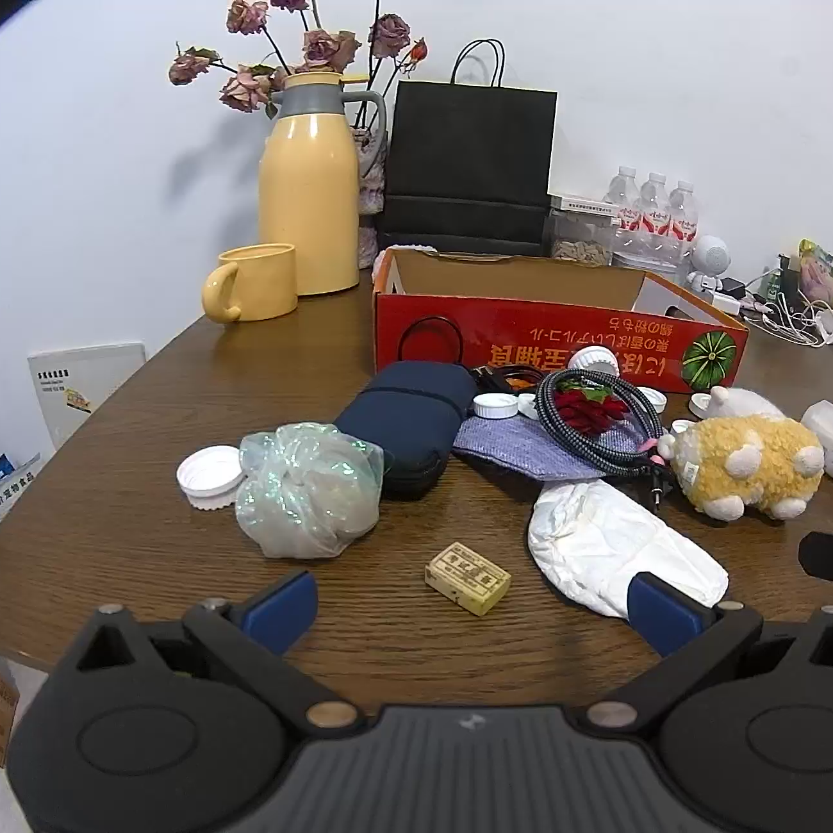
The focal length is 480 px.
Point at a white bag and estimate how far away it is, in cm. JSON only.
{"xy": [592, 539], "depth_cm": 22.3}
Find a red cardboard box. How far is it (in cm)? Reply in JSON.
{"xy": [517, 311], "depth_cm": 34.6}
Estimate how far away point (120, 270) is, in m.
0.736
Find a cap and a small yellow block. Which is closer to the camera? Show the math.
Cap: at (211, 475), depth ≈ 23.0 cm
Small yellow block: at (460, 574), depth ≈ 19.5 cm
Depths: 19.5 < 23.0
Answer: small yellow block
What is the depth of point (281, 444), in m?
0.190
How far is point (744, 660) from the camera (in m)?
0.078
